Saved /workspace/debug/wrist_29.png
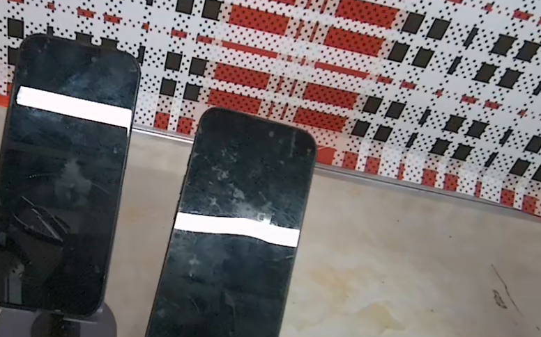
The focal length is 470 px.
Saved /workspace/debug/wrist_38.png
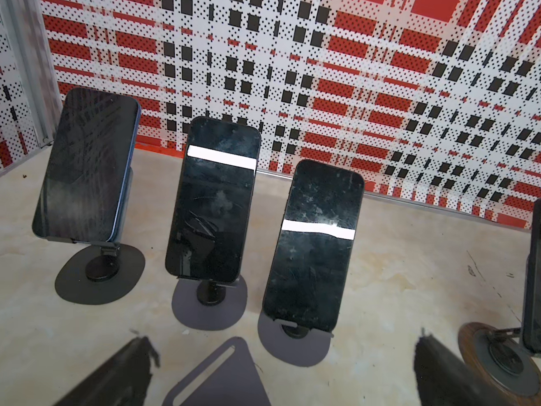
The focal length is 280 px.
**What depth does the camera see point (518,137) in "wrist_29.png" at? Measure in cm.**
68.2 cm

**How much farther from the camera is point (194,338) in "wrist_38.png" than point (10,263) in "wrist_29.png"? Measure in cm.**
5.0 cm

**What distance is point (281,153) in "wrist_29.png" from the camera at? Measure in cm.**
28.0 cm

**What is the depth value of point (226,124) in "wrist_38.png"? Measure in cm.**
27.6 cm

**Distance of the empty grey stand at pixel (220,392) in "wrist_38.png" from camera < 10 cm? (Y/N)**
N

